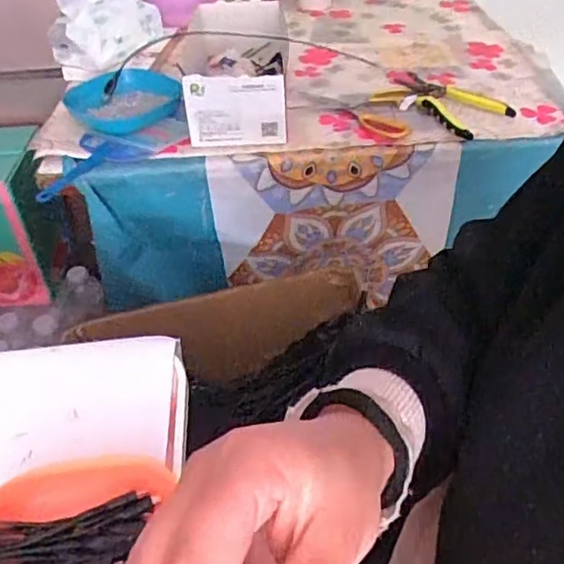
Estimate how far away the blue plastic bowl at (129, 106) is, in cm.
79.3
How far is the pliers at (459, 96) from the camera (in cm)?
79.9
